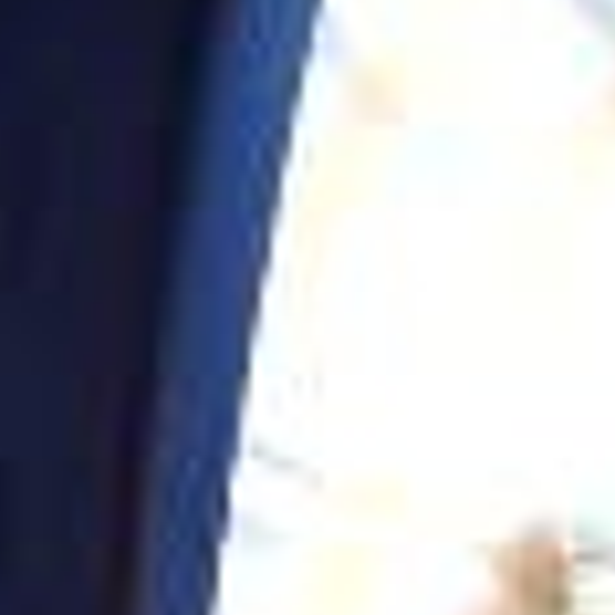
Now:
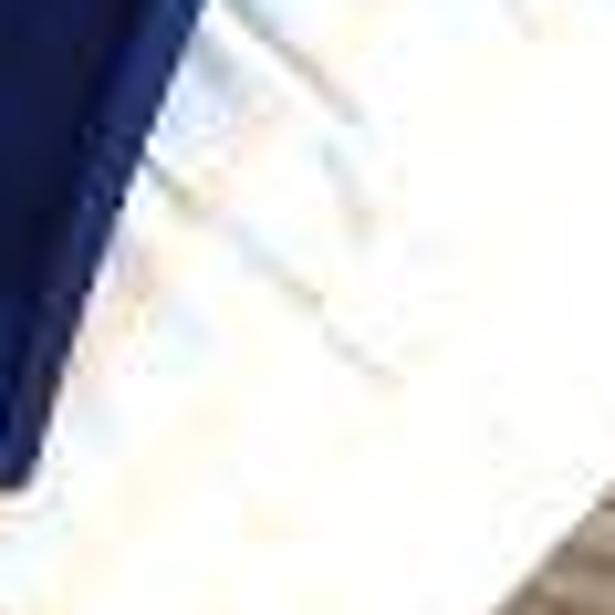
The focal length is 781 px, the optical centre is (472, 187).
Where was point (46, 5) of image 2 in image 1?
[18, 513]
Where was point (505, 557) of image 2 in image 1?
out of view
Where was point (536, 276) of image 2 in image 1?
out of view
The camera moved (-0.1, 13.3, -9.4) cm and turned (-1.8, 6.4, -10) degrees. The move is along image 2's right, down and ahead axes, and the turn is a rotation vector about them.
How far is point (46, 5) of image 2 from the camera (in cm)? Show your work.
Match in image 1: (18, 513)
Lens distortion: too large to triangulate
Estimated depth ≈ 27.6 cm
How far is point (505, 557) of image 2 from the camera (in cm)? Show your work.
Match in image 1: out of view, so can't triangulate
Estimated depth ≈ 43.5 cm
